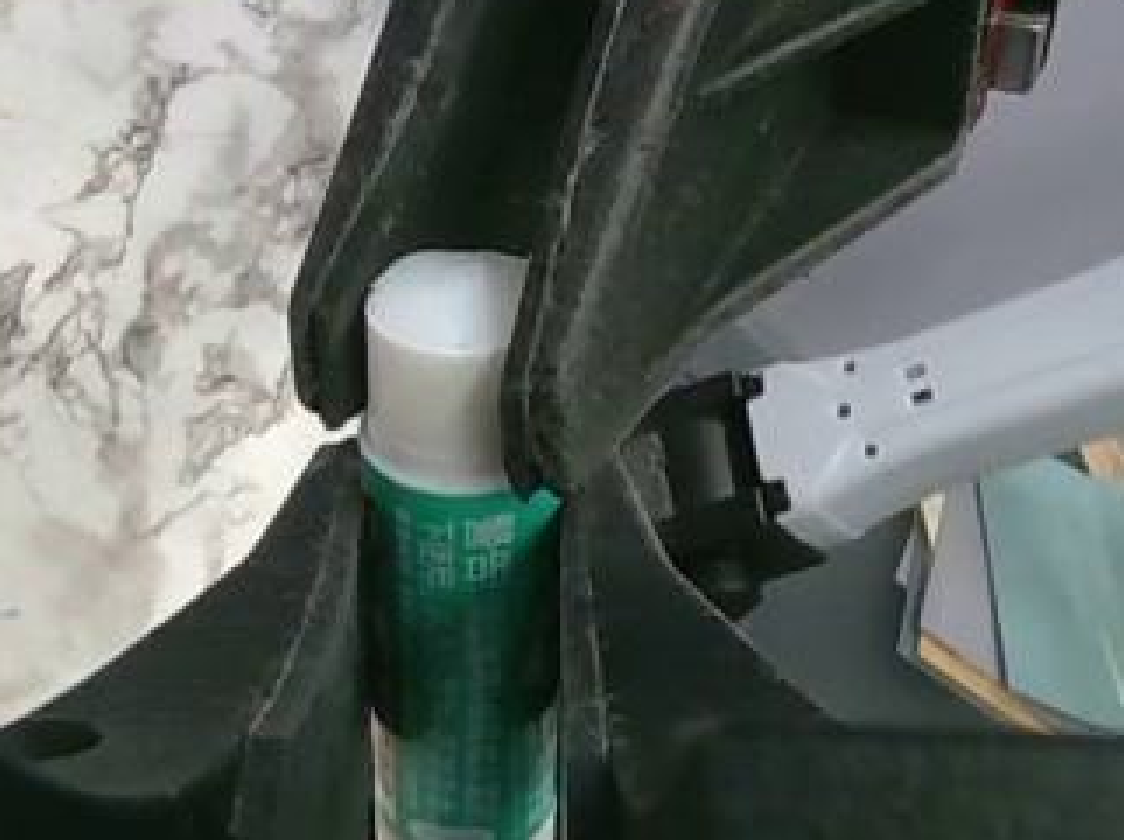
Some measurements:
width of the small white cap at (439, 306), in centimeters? 1.1 cm
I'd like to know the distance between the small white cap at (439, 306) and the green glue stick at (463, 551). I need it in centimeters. 2.2 cm
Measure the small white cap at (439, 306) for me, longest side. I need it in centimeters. 2.0 cm
